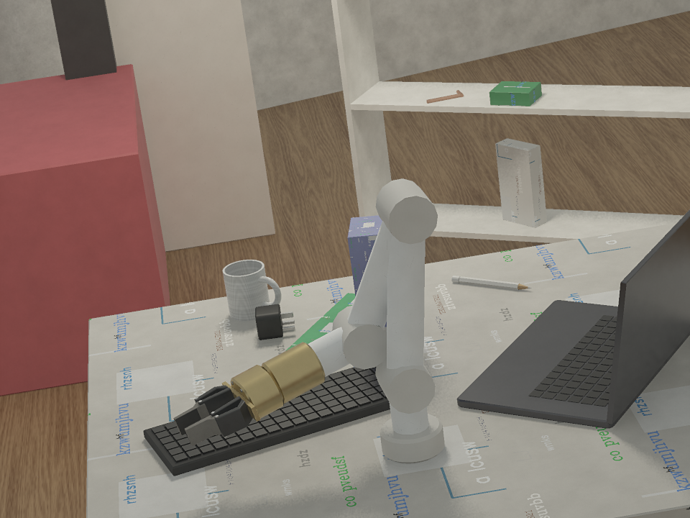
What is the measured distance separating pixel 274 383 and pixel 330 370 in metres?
0.083

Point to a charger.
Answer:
(272,321)

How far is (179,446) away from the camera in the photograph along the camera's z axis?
2521 mm

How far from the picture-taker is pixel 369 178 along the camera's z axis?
4106 mm

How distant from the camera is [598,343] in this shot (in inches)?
104.43

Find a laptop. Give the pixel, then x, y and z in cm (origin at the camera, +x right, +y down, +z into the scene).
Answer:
(582,343), at (33.6, 12.0, 265.9)

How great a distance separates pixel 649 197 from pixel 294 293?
207.6 cm

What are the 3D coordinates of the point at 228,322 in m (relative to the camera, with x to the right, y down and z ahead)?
(-0.180, 0.099, 2.913)

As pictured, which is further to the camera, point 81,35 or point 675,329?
point 81,35

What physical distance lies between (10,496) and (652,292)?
5.831 feet

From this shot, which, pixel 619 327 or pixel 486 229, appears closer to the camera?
pixel 619 327

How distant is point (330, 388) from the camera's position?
2619mm

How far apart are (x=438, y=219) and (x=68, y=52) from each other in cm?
111.7

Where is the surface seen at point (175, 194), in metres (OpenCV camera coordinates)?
(-0.441, -0.167, 4.869)

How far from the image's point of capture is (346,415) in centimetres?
254.8

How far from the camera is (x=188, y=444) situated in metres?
2.517

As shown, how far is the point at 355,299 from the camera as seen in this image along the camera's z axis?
2.414 metres

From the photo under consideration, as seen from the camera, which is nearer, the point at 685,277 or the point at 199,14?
the point at 685,277

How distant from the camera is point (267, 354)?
9.147 feet
